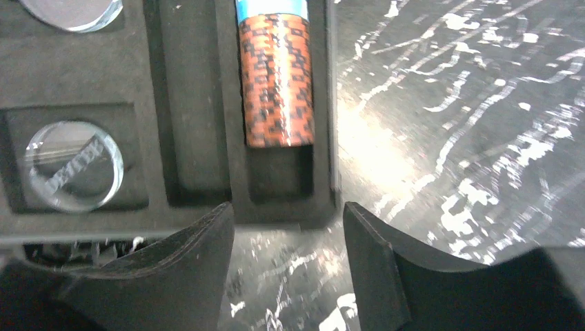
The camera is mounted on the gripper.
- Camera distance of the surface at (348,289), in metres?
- I'd say 0.254 m.
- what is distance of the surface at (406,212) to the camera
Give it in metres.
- Approximately 0.241 m.
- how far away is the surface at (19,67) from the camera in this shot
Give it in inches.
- Close to 6.8 in.
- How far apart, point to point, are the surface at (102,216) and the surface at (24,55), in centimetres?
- Somewhere around 10.4 cm.
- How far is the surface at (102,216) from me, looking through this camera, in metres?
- Looks like 0.192 m.
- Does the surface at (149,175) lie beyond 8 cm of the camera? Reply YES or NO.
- YES.
